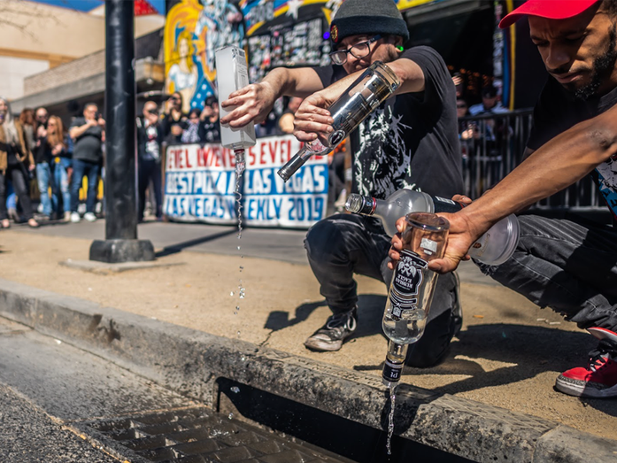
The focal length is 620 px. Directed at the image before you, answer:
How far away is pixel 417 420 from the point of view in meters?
2.19

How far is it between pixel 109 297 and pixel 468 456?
3.05 metres

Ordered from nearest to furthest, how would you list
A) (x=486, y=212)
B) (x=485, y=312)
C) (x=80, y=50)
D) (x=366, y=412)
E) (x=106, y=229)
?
(x=486, y=212) < (x=366, y=412) < (x=485, y=312) < (x=106, y=229) < (x=80, y=50)

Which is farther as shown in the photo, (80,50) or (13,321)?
(80,50)

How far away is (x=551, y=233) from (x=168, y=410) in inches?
72.5

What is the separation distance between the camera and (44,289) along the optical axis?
4.71 metres

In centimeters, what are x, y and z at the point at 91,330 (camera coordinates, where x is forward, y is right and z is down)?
(375, -130, 59)

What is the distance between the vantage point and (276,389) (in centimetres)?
269

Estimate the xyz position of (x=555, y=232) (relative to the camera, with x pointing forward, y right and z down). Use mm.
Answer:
(2485, 992, 4)

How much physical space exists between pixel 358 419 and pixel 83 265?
4.04m

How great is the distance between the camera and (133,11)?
5987 mm

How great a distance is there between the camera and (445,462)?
2.27 m

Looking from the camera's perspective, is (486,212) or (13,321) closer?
(486,212)

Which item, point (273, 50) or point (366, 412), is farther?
point (273, 50)

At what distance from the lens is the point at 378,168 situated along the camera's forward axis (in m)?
3.05

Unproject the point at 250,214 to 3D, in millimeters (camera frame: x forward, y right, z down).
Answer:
(9673, -904, -261)

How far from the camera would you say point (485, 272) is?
254cm

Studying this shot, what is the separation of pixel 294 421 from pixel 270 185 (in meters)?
6.80

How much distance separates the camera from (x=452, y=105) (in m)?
2.92

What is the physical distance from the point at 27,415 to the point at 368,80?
75.8 inches

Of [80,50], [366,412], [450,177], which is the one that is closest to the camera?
[366,412]

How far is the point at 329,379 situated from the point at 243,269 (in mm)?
3224

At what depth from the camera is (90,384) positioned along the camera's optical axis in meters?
3.11
